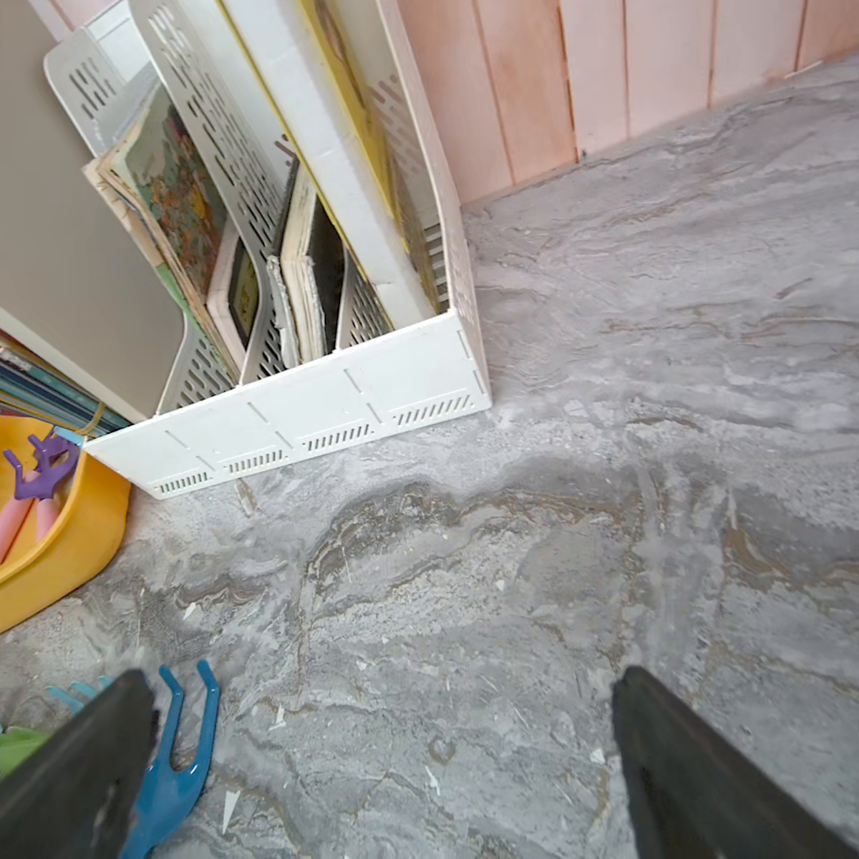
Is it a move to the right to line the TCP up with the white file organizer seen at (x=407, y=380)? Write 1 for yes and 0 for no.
1
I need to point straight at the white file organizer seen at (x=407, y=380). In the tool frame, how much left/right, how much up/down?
Right by 0.5 in / down by 1.5 in.
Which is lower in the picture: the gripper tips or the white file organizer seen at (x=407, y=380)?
The gripper tips.
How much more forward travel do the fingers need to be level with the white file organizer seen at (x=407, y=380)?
About 10.0 in.
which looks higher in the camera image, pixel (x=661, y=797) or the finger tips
The finger tips.
